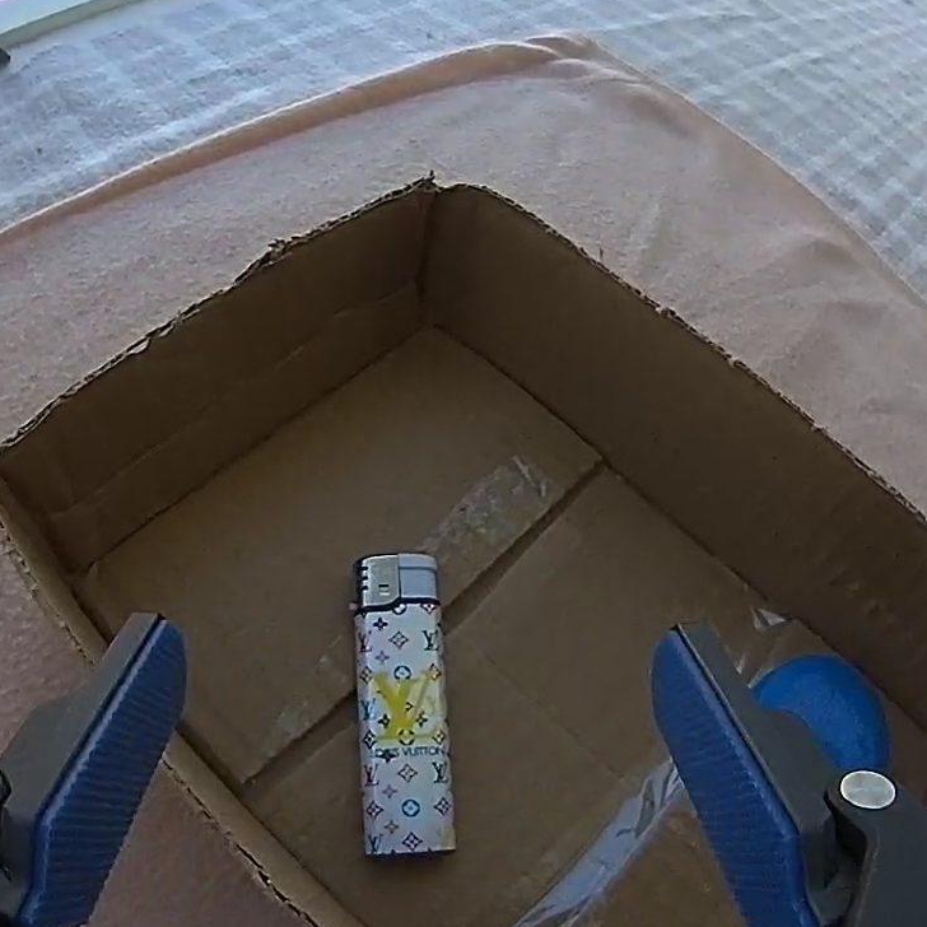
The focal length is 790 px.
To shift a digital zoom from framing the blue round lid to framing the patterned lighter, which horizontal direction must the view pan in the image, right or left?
left

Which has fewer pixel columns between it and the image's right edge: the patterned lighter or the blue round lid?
the blue round lid

